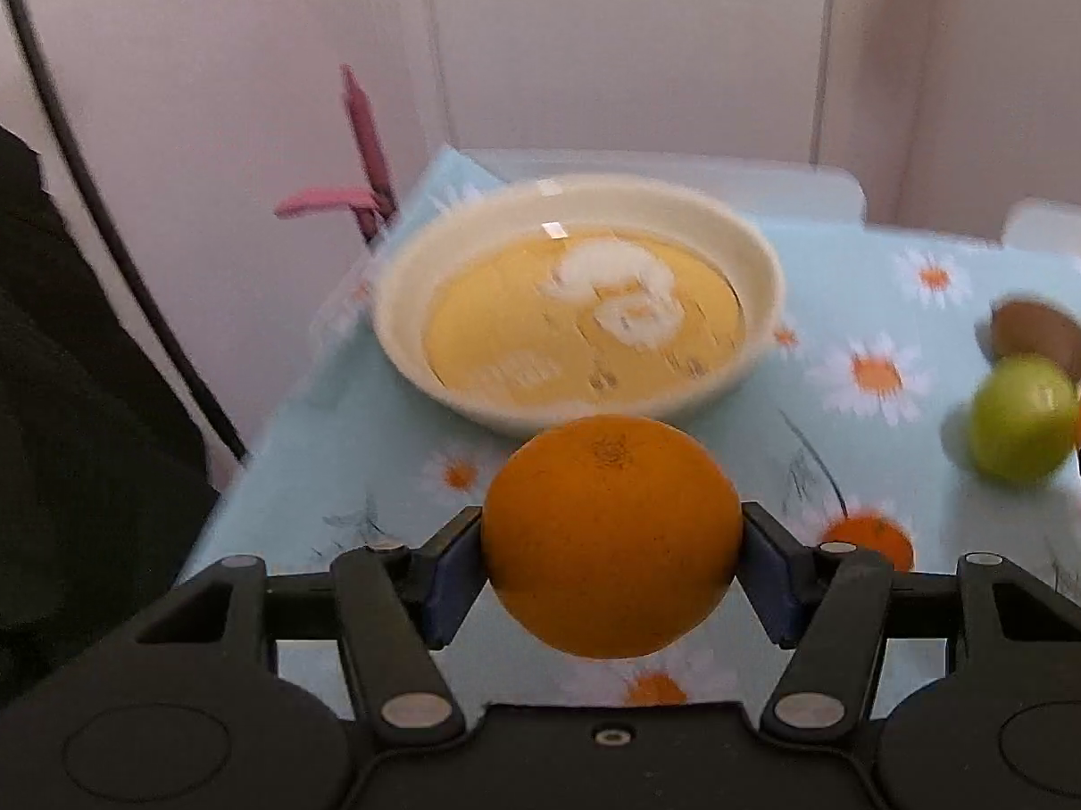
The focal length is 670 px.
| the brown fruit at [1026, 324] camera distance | 30 centimetres |
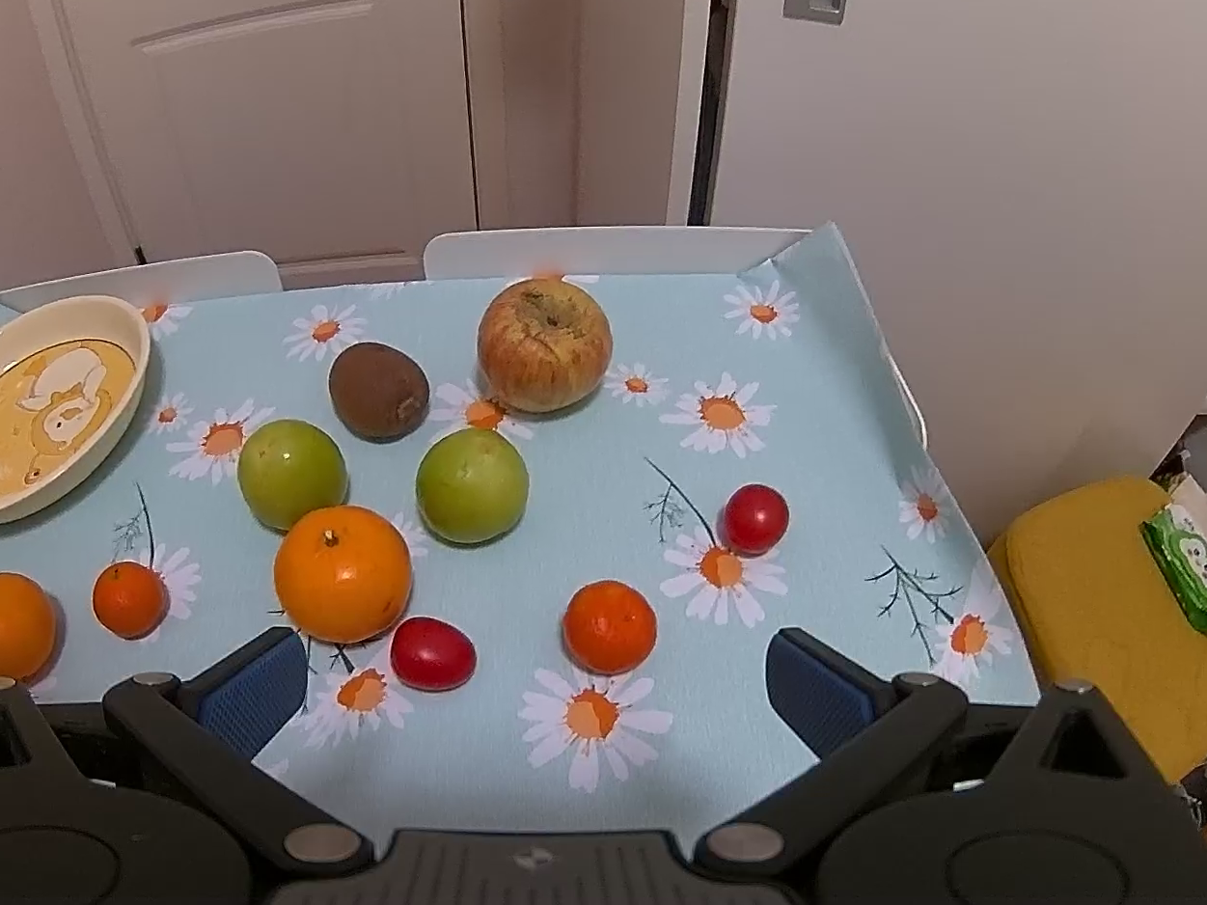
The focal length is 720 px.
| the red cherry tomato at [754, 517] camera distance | 33 centimetres |
